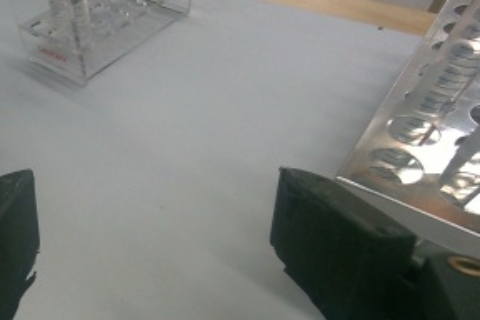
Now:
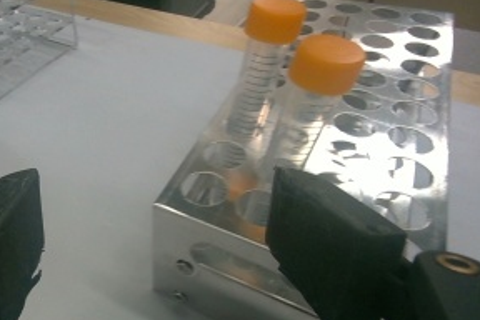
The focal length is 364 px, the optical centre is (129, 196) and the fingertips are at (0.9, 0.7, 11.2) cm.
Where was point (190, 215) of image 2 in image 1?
[380, 192]
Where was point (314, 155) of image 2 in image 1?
out of view
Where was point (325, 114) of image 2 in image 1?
out of view
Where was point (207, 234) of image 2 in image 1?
[401, 213]
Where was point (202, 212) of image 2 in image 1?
[394, 190]
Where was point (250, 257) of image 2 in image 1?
[454, 244]
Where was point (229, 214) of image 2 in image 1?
[428, 194]
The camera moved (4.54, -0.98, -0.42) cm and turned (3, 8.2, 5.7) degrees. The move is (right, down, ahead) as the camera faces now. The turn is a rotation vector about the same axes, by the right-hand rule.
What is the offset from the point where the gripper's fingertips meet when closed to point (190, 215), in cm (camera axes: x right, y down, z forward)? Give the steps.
Same point in image 1: (380, 192)
Lens distortion: small
With the camera's turn undone = (380, 192) rotated by (-3, -8.2, -5.7) degrees = (309, 190)
Shift in x = 309 − 190 = 119 px
Pixels from centre = 309 − 129 = 180 px
Depth = (focal length × move right − pixels from centre × move ahead) ÷ shift = (364 × 4.54 − 180 × (-0.42)) ÷ 119 = (1652.56 − (-75.6)) ÷ 119 = 1728.16 ÷ 119 = 14.5 cm
Right of the camera = (x − centre x) × depth ÷ focal length = (190 − 129) × 14.5 ÷ 364 = 2.4 cm
Down from the camera = (y − centre y) × depth ÷ focal length = (215 − 196) × 14.5 ÷ 364 = 0.8 cm
Offset = (right, down, depth) − fingertips = (2.4, 0.8, 14.5) − (0.9, 0.7, 11.2) = (1.5, 0.1, 3.3) cm
If I closed now, would that point be between the fingertips? no
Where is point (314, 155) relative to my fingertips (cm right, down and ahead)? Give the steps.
Same point in image 1: out of view, so can't triangulate
Depth ≈ 16.0 cm
Right of the camera = (x − centre x) × depth ÷ focal length = (314 − 129) × 16.0 ÷ 364 = 8.1 cm
Down from the camera = (y − centre y) × depth ÷ focal length = (155 − 196) × 16.0 ÷ 364 = -1.8 cm
Offset = (right, down, depth) − fingertips = (8.1, -1.8, 16.0) − (0.9, 0.7, 11.2) = (7.2, -2.5, 4.8) cm
If I closed now, would that point be between the fingertips? no
